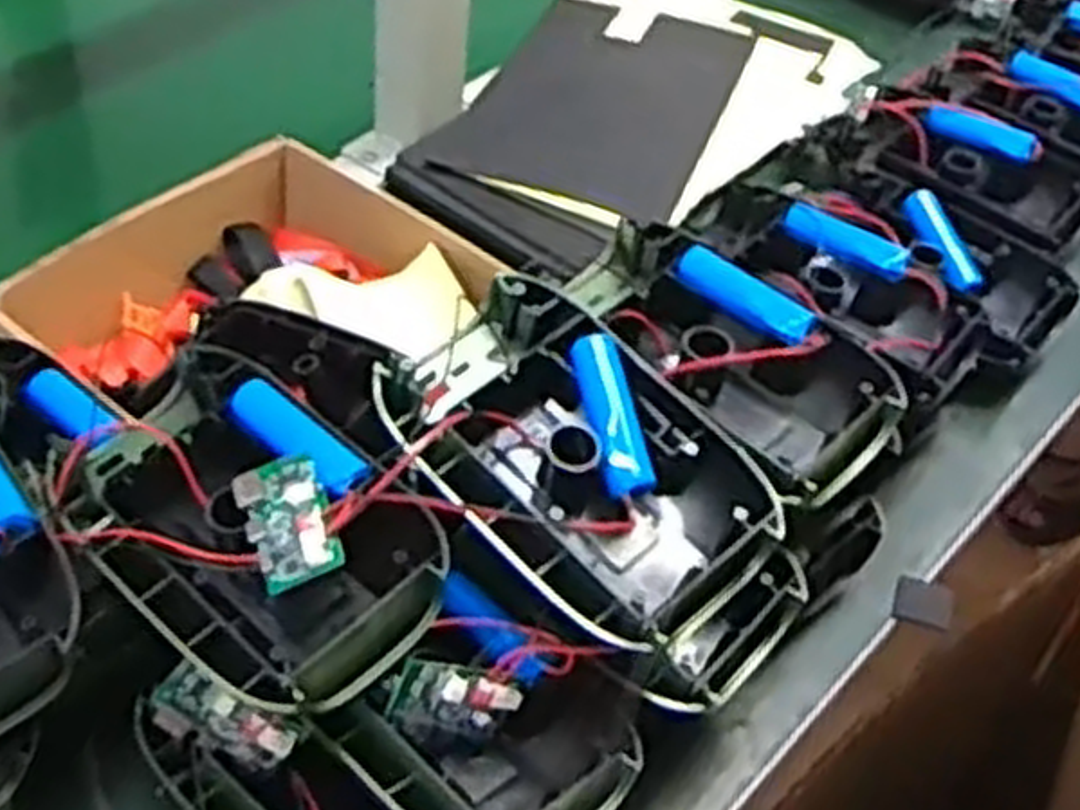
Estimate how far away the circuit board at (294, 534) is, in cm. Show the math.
Edge pixels: (266, 463), (312, 580)
True size ≈ 4.6 cm
Apparent size = √((312 - 266)² + (580 - 463)²) = 126 px
Focal length ≈ 1350 px
Depth = focal length · true size / apparent size = 1350 · 4.6 / 126 = 49.3 cm
